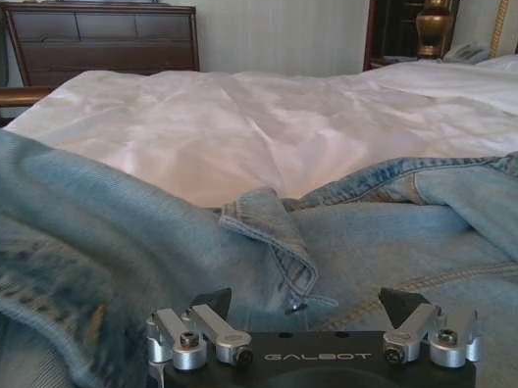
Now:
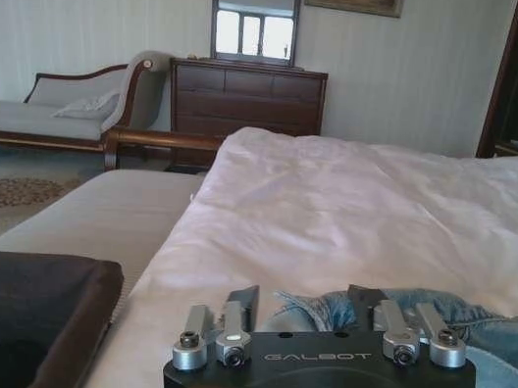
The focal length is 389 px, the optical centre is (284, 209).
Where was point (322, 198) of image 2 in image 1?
[141, 129]
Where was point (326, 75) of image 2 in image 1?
[193, 9]
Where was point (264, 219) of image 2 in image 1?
hidden
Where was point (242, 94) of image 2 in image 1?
[103, 40]
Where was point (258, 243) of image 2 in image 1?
hidden
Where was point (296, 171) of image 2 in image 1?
[127, 107]
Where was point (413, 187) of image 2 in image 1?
[258, 106]
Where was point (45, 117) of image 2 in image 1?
out of view
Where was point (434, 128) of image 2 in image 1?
[318, 56]
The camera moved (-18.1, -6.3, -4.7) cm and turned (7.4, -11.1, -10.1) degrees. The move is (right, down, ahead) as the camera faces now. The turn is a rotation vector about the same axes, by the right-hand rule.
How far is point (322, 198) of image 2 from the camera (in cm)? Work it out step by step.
Same point in image 1: (141, 129)
Lens distortion: small
Without the rotation = (141, 129) rotated by (-7.4, 11.1, 10.1) degrees = (234, 167)
Parallax in x = 234 − 322 = -88 px
Pixels from centre = 234 − 284 = -50 px
Depth = (focal length × move right − pixels from centre × move ahead) ÷ parallax = (389 × (-18.1) − (-50) × (-4.7)) ÷ (-88) = (-7040.9 − 235) ÷ (-88) = -7275.9 ÷ (-88) = 82.7 cm
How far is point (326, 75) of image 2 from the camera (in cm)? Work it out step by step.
Same point in image 1: (193, 9)
Lens distortion: small
Without the rotation = (193, 9) rotated by (-7.4, 11.1, 10.1) degrees = (302, 66)
Parallax in x = 302 − 326 = -24 px
Pixels from centre = 302 − 284 = 18 px
Depth = (focal length × move right − pixels from centre × move ahead) ÷ parallax = (389 × (-18.1) − 18 × (-4.7)) ÷ (-24) = (-7040.9 − (-84.6)) ÷ (-24) = -6956.3 ÷ (-24) = 289.8 cm
